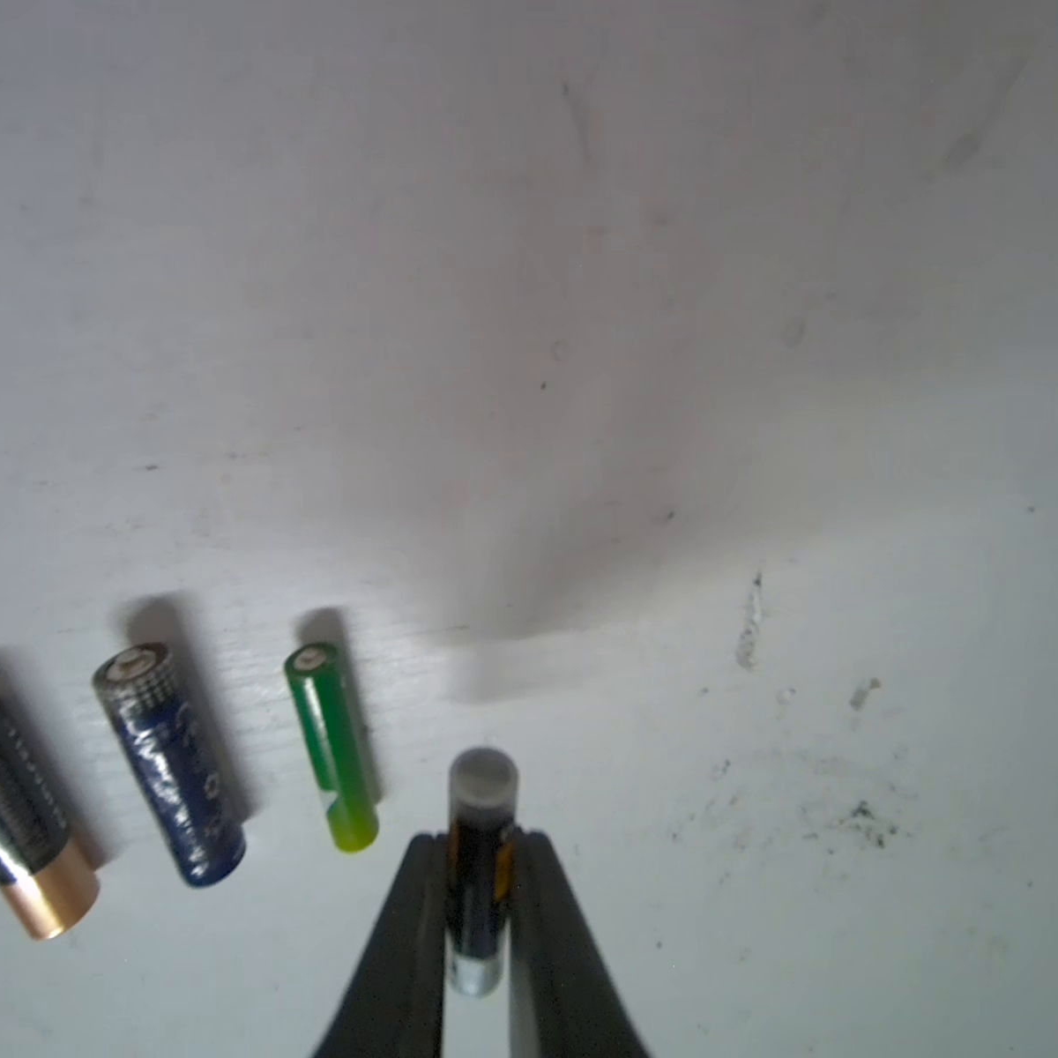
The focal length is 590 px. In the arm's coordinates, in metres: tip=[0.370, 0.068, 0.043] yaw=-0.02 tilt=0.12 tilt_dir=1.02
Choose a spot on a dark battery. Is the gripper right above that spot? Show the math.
Dark battery: at (480, 860)
Going straight down, the gripper lands at: (471, 863)
Offset right in the image ≈ 0.001 m
Offset up in the image ≈ 0.009 m
Image right, in the arm's axes = (cos(yaw), sin(yaw)) = (cos(-0.02), sin(-0.02)) = (1.000, -0.020)
Image up, in the arm's axes = (-sin(yaw), cos(yaw)) = (0.020, 1.000)
Move = offset right × image right + offset up × image up = 0.001 × (1.000, -0.020) + 0.009 × (0.020, 1.000) = (0.001, 0.009) m
New position = tip + move = (0.370, 0.068) + (0.001, 0.009) = (0.371, 0.077) m
Length of the move = √(0.001² + 0.009²) = 0.009 m
Lined up (within 0.02 m)? 0.009 < 0.02, so yes
